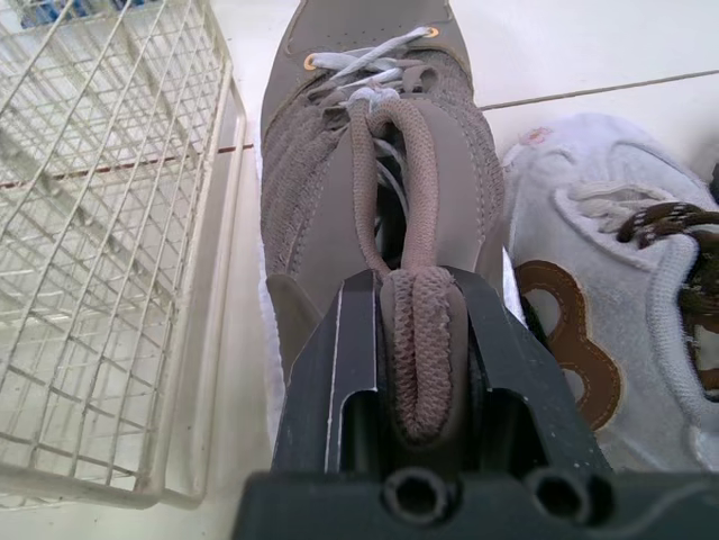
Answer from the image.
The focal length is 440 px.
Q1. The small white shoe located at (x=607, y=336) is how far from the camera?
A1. Around 115 mm.

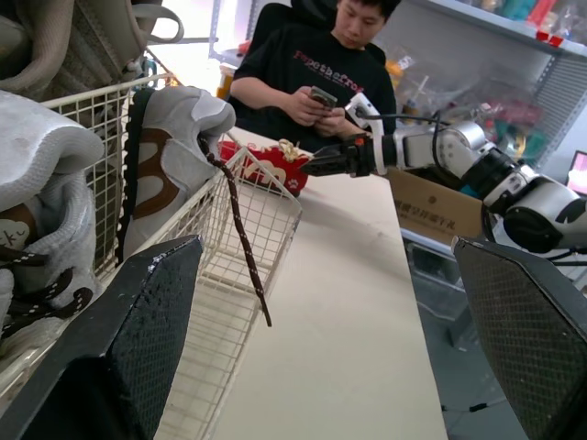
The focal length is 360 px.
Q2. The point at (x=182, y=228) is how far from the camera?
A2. Around 243 mm.

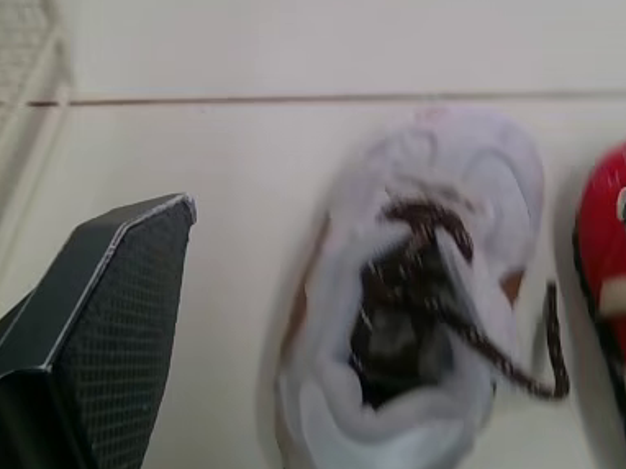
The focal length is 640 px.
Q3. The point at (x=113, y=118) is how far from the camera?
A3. Around 293 mm.

